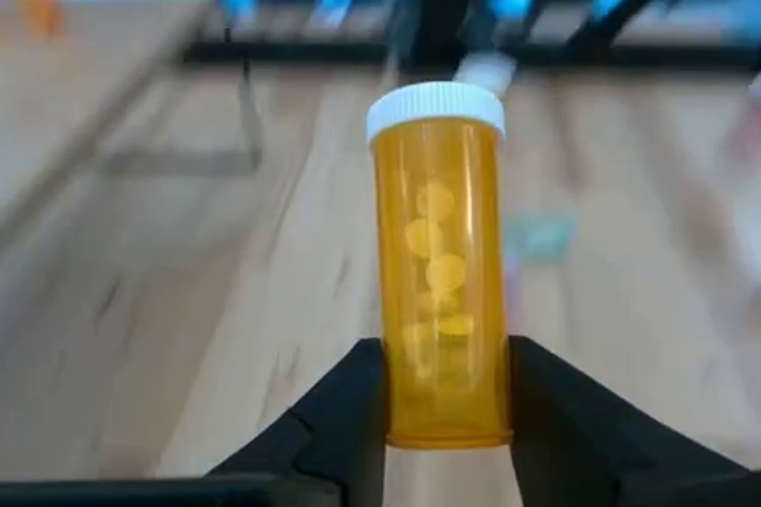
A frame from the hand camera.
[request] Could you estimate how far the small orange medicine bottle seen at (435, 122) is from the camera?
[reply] 97mm from the camera.
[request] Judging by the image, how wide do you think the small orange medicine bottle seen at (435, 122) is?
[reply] 20mm
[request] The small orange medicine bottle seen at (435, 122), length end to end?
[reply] 60mm, roughly.
